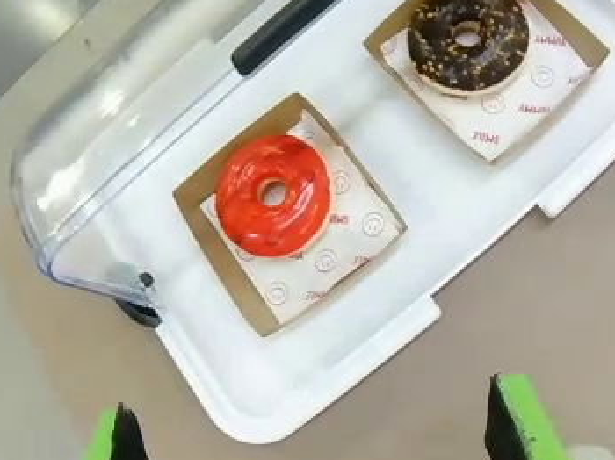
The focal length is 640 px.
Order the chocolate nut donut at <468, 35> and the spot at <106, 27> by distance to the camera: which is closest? The chocolate nut donut at <468, 35>, it seems.
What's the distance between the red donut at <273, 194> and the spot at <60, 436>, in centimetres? Looks like 129.4 cm.
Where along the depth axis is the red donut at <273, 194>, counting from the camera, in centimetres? The red donut at <273, 194> sits about 48.5 cm away.
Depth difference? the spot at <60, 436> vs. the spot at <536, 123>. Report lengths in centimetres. Roughly 103.7 cm.
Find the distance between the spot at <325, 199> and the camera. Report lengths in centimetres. Depth: 46.1 cm.
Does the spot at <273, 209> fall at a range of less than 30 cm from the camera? no
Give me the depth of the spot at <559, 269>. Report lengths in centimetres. About 43.2 cm.
